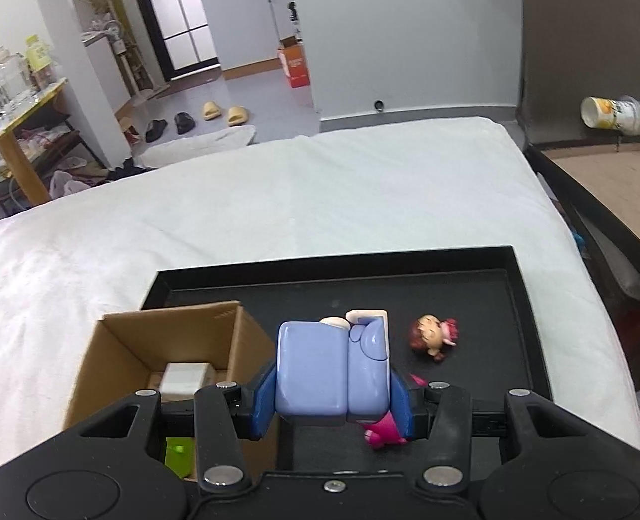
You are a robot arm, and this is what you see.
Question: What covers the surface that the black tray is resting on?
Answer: A white cloth.

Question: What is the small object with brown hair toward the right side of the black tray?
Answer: It is a small toy figure or doll head with brown hair and a bit of pink.

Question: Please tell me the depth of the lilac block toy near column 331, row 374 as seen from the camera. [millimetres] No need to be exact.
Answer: 116 millimetres

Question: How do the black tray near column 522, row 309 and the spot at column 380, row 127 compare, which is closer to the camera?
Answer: the black tray near column 522, row 309

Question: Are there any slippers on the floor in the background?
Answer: Yes, there are slippers on the floor near the doorway.

